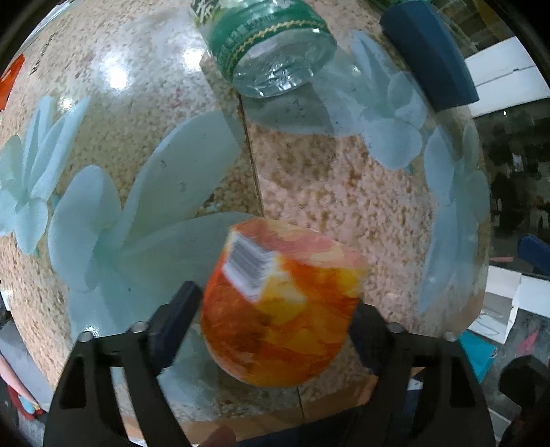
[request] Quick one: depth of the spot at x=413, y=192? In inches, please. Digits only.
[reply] 5.6
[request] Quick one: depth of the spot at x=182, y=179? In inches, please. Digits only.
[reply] 4.5
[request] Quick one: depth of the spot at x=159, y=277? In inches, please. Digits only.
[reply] 4.5
